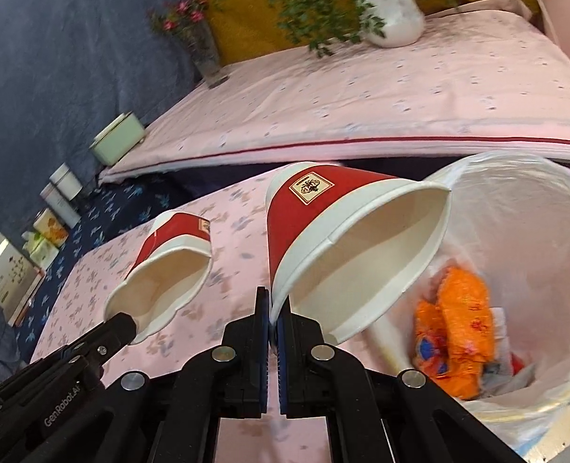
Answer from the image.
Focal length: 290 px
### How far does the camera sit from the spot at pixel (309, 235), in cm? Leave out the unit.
9.9

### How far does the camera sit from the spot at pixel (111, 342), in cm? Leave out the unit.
12.9

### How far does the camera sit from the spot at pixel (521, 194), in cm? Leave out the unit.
23.6

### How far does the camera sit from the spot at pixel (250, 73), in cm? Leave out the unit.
92.0

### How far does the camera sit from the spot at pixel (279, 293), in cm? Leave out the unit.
10.0

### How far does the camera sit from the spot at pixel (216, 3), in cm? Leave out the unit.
85.9

